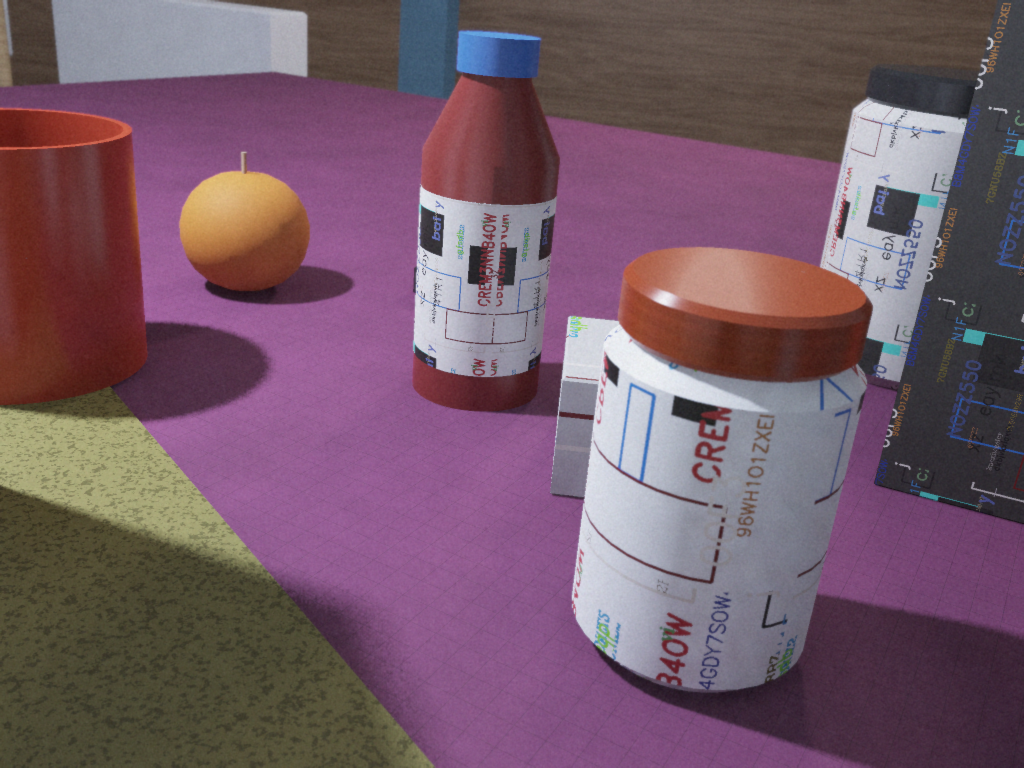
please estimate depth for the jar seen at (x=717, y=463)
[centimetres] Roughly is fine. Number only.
21
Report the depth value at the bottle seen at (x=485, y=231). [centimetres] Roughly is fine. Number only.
36
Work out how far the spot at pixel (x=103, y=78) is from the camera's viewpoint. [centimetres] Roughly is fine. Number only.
158
